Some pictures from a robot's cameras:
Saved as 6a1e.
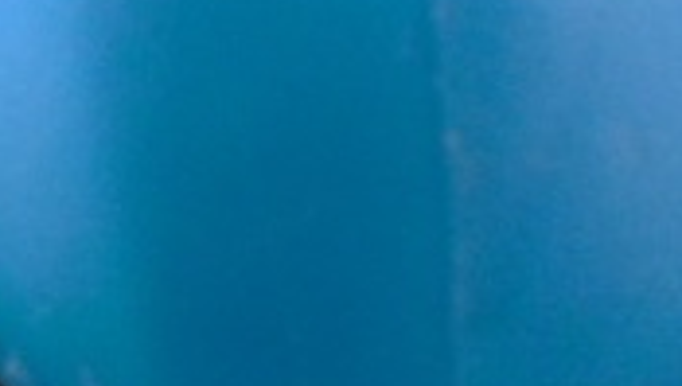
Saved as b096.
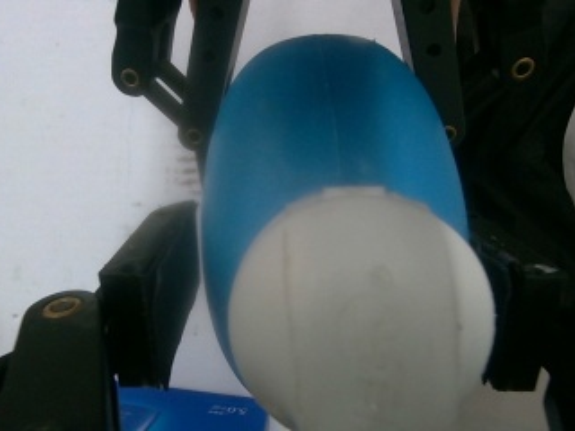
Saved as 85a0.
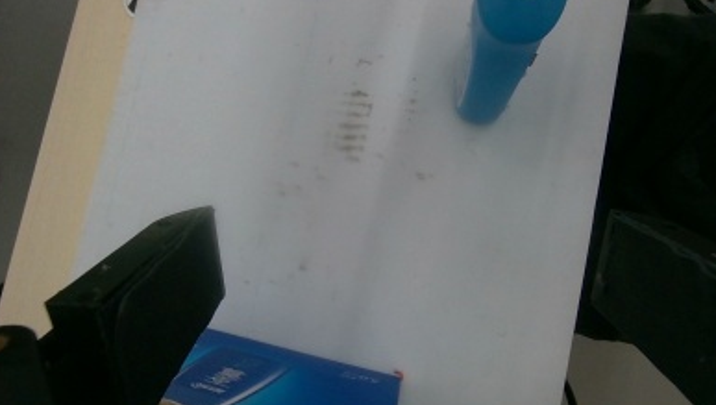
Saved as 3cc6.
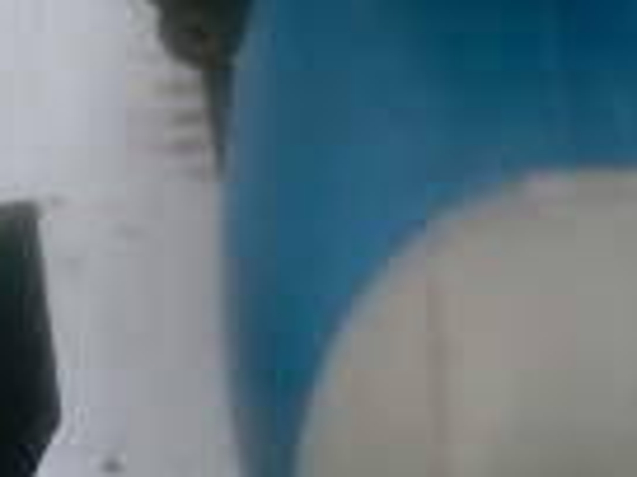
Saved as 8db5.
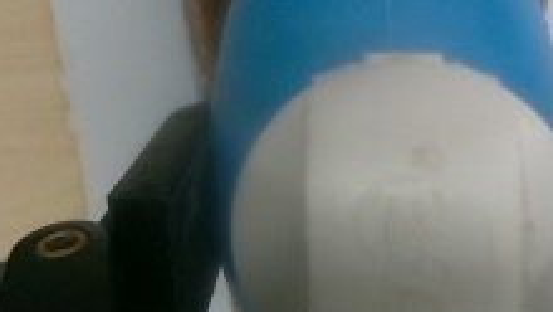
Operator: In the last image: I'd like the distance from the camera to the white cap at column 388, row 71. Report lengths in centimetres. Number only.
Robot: 6.5
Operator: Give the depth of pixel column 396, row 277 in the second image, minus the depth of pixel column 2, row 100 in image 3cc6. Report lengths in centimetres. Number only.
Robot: -34.1
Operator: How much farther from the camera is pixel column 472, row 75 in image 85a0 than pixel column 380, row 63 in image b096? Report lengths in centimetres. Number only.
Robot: 21.8
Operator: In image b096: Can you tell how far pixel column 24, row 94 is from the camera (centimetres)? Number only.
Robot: 37.9
